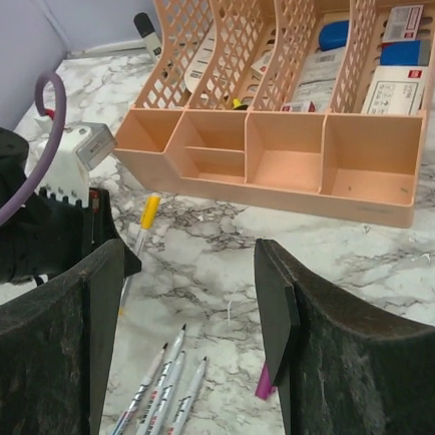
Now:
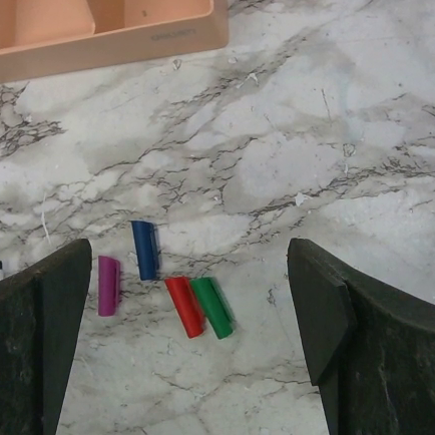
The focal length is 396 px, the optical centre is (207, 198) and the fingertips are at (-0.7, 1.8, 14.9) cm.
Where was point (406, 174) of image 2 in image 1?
out of view
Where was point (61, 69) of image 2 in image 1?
[277, 206]
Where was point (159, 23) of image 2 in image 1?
[369, 201]
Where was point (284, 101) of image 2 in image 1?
out of view
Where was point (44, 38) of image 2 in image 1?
[276, 185]
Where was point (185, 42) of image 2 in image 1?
[379, 217]
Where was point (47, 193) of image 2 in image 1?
[238, 288]
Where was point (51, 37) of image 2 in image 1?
[281, 185]
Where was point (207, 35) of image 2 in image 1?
[399, 218]
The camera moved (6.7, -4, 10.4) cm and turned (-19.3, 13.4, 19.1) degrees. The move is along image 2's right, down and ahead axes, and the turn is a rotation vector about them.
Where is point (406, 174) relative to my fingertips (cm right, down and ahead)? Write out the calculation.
Match in image 1: out of view, so can't triangulate
Depth by eye ≈ 23.9 cm
Right of the camera = (x − centre x) × depth / focal length = (406 − 207) × 23.9 / 396 = 12.0 cm
Down from the camera = (y − centre y) × depth / focal length = (174 − 198) × 23.9 / 396 = -1.4 cm
Offset = (right, down, depth) − fingertips = (12.0, -1.4, 23.9) − (-0.7, 1.8, 14.9) = (12.7, -3.2, 9.0) cm
Would closing now pinch that exact spot? no
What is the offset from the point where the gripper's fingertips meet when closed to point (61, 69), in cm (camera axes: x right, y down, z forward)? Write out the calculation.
Match in image 1: (277, 206)
Lens distortion: small
With the camera's turn undone = (277, 206) rotated by (19.3, -13.4, -19.1) degrees = (161, 62)
Disparity in x = 161 − 61 = 100 px
Pixels from centre = 161 − 207 = -46 px
Depth = (focal length × move right − pixels from centre × move ahead) / disparity = (396 × 6.7 − (-46) × 10.4) / 100 = (2653.2 − (-478.4)) / 100 = 3131.6 / 100 = 31.3 cm
Right of the camera = (x − centre x) × depth / focal length = (61 − 207) × 31.3 / 396 = -11.5 cm
Down from the camera = (y − centre y) × depth / focal length = (69 − 198) × 31.3 / 396 = -10.2 cm
Offset = (right, down, depth) − fingertips = (-11.5, -10.2, 31.3) − (-0.7, 1.8, 14.9) = (-10.8, -12.0, 16.4) cm
Would closing now pinch that exact spot? no
